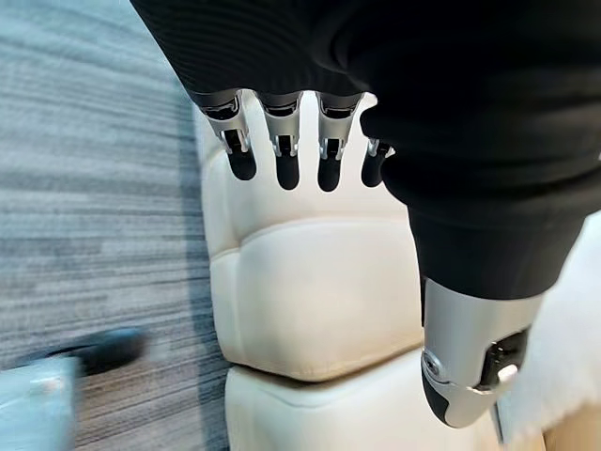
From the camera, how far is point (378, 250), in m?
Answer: 0.407
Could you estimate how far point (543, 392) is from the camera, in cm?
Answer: 47.1
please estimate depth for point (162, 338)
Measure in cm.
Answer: 56.9
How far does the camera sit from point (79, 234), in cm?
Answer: 53.3
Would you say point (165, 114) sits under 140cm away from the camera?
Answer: Yep
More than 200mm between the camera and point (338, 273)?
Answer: Yep
